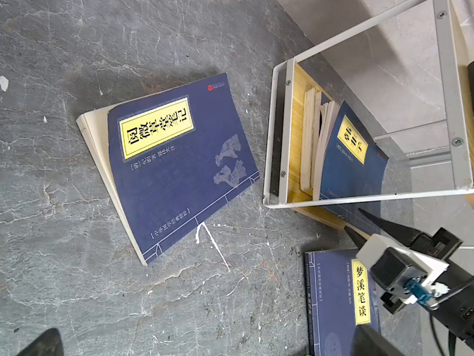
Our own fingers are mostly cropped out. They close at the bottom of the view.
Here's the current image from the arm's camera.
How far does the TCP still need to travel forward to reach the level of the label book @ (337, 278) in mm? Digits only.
264

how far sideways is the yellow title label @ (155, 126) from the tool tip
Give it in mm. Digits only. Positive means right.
-45

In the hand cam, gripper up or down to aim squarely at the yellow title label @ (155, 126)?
up

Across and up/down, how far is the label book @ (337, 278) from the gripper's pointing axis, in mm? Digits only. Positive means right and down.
[196, 227]

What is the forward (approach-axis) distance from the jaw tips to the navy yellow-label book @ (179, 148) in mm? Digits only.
213

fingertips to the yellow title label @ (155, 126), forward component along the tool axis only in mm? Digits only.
198

